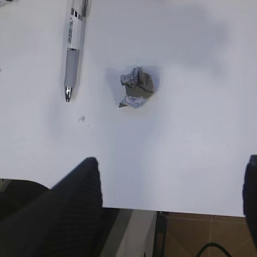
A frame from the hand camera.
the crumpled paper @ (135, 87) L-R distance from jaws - left 3.1 centimetres
